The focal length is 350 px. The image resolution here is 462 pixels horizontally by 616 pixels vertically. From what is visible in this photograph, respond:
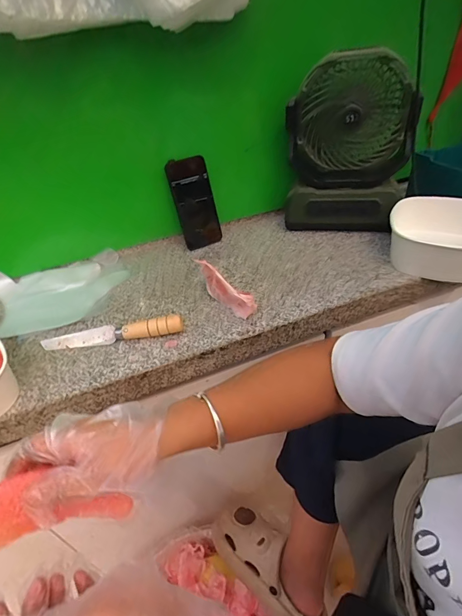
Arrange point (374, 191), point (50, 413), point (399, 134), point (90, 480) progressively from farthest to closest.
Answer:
point (374, 191) → point (399, 134) → point (50, 413) → point (90, 480)

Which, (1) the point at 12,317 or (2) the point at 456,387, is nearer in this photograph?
(2) the point at 456,387

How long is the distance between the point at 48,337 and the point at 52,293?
0.109 m

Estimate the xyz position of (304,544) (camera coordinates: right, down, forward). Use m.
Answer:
(0.127, 0.410, 0.604)

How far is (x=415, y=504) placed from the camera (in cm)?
25.9

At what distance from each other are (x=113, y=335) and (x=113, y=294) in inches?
4.53

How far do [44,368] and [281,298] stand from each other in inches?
13.98

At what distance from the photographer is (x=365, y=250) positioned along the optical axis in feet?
2.040

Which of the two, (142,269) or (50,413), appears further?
(142,269)

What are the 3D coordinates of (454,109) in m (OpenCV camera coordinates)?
(0.480, -0.426, 0.747)

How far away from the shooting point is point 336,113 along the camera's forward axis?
22.24 inches

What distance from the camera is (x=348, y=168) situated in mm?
611

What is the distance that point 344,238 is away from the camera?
0.662m

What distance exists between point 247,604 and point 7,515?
553 millimetres

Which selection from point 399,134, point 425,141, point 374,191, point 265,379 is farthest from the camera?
point 425,141

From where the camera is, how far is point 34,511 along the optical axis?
0.261 metres

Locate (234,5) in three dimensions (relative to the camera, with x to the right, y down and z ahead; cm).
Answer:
(0.6, -44.3, 50.9)

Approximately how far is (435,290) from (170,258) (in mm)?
472

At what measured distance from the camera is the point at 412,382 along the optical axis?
291 mm

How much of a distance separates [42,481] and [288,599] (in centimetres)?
52.9

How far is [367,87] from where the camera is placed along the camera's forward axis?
0.587 metres

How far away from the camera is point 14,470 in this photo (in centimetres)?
27.9

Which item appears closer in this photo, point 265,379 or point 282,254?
point 265,379
